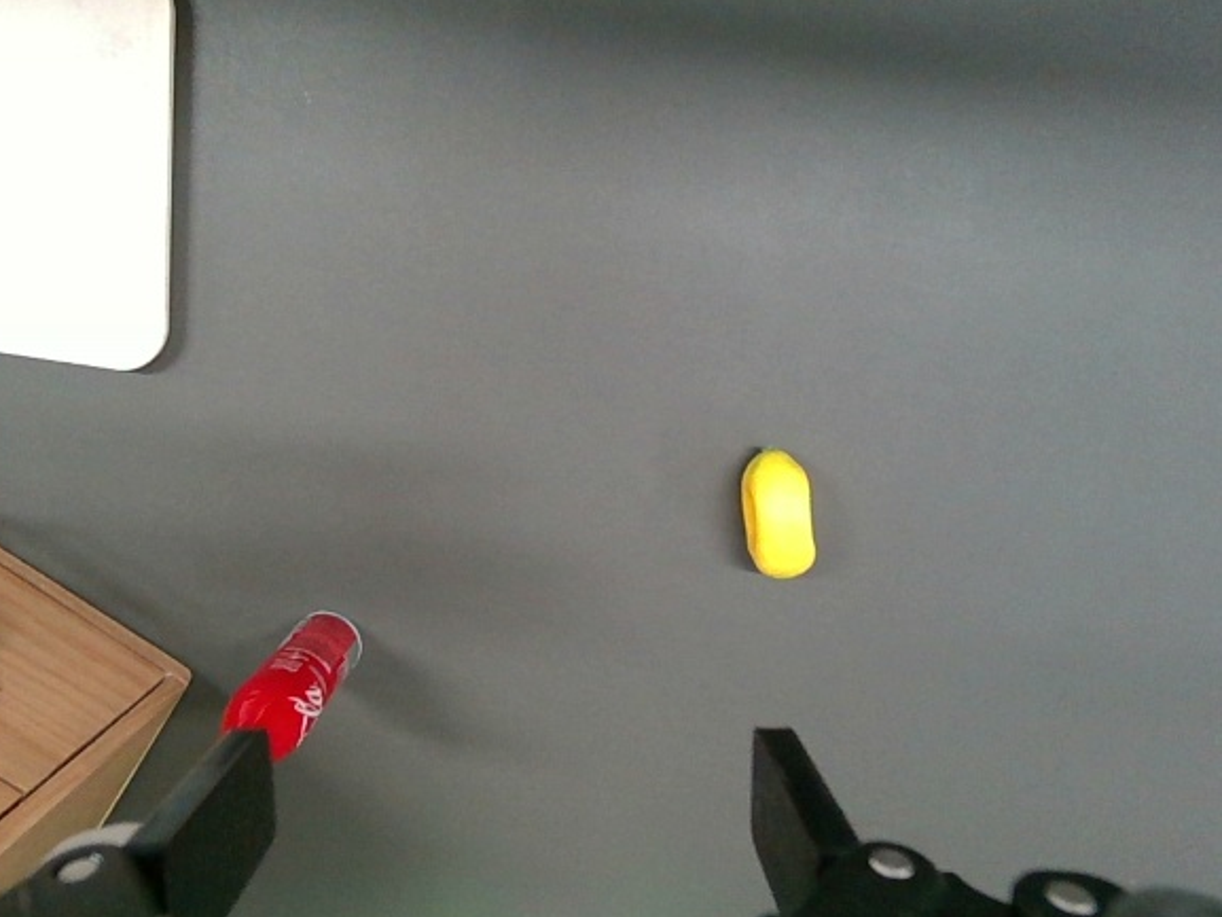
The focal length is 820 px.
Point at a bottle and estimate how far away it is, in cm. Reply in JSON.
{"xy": [297, 680], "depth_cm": 51.8}
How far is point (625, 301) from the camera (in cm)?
53.5
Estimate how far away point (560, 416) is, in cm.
55.7
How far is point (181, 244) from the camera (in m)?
0.547
